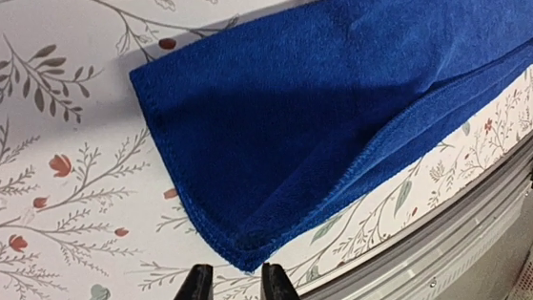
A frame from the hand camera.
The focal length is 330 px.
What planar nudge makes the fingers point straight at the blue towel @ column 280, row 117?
2.3 centimetres to the right and 1.0 centimetres up, roughly.
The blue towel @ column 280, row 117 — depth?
17.5 centimetres, roughly.
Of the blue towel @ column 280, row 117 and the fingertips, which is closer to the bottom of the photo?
The fingertips are nearer the bottom of the photo than the blue towel @ column 280, row 117.
